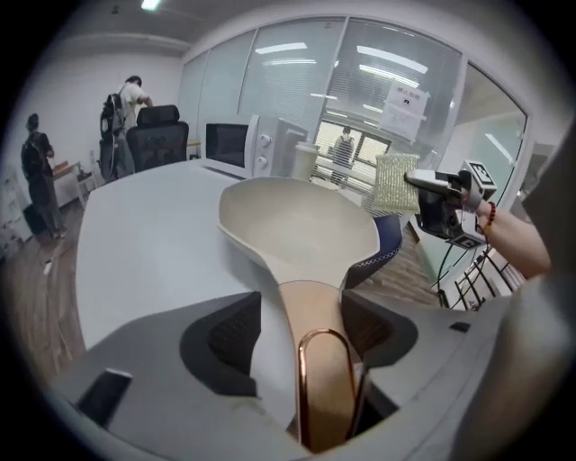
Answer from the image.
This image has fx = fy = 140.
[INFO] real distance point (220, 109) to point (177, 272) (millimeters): 2179
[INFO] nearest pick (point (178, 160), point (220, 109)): point (178, 160)
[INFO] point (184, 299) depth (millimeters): 149
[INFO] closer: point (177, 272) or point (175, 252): point (177, 272)
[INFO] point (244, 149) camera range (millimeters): 453
